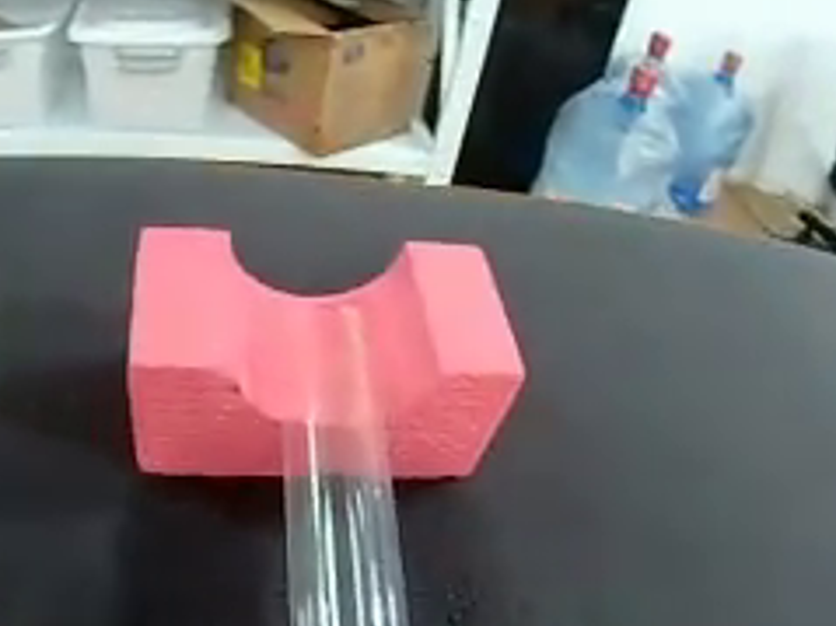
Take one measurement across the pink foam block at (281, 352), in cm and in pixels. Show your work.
True size ≈ 7.8 cm
Edges: (130, 350), (515, 356)
Size in pixels = √((515 - 130)² + (356 - 350)²) = 385 px
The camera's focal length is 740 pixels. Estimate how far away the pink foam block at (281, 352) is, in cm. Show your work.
Depth = focal length · true size / size in pixels = 740 · 7.8 / 385 = 15.0 cm
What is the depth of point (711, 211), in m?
1.872
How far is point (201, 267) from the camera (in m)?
0.155
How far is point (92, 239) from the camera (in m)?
0.219
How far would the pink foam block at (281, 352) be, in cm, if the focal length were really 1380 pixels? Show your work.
Depth = focal length · true size / size in pixels = 1380 · 7.8 / 385 = 28.0 cm
